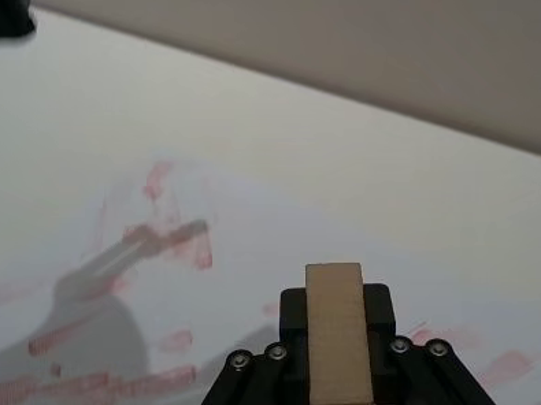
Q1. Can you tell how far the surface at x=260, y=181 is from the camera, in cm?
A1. 35.1 centimetres, roughly.

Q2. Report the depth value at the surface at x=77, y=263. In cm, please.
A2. I'd estimate 32.7 centimetres.

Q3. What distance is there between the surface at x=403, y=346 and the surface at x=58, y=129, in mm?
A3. 334 millimetres

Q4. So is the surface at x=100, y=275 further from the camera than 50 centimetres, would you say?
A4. No

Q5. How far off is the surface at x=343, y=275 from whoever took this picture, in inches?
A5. Close to 6.7 inches.

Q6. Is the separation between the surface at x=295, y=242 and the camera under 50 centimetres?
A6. Yes

